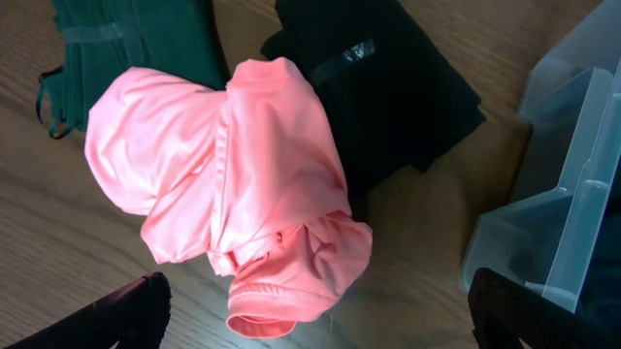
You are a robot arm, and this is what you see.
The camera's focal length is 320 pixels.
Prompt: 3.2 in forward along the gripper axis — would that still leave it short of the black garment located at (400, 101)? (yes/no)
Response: yes

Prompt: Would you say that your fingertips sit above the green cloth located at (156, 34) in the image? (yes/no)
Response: no

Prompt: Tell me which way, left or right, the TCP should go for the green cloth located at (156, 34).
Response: left

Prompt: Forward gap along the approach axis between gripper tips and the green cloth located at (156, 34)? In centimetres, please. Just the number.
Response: 22.5

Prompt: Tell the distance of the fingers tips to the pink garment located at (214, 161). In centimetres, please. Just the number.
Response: 15.3

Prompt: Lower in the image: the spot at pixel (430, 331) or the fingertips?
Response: the spot at pixel (430, 331)

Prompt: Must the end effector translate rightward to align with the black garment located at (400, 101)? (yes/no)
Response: yes

